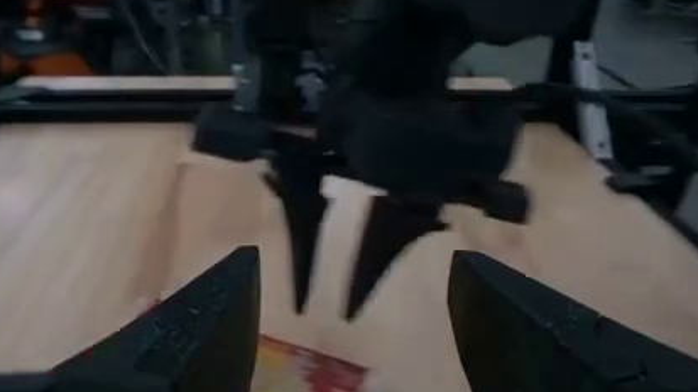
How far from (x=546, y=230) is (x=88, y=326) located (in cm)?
38.7

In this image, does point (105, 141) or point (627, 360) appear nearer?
point (627, 360)

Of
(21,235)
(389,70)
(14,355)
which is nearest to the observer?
(389,70)

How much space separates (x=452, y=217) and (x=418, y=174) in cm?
29.7

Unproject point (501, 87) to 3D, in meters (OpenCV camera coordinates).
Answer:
(0.216, -0.157, 0.794)

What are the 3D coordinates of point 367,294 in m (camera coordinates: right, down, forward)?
(0.010, 0.055, 0.307)

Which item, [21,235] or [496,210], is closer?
[496,210]

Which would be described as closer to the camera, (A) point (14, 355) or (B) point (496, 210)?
(B) point (496, 210)

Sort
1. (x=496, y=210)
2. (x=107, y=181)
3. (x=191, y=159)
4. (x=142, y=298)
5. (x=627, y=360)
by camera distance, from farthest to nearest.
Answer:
(x=191, y=159) → (x=107, y=181) → (x=142, y=298) → (x=496, y=210) → (x=627, y=360)

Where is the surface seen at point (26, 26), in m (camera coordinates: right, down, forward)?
(-1.584, -0.833, 2.544)

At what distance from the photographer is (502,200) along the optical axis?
0.958 feet

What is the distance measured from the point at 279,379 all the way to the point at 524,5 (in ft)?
0.826

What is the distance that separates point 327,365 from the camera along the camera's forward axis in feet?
1.150

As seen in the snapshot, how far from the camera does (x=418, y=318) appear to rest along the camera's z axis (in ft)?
1.295

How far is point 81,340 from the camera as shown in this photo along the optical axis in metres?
0.354

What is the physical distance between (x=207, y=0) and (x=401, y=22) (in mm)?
3154

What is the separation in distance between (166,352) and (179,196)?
482 millimetres

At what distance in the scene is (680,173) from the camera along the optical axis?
0.780 m

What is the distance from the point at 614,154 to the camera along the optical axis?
74.3 cm

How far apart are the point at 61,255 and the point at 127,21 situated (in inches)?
116.56

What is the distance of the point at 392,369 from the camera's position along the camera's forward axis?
352 millimetres

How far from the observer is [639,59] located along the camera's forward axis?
3.649 metres

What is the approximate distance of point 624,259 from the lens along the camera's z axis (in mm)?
472
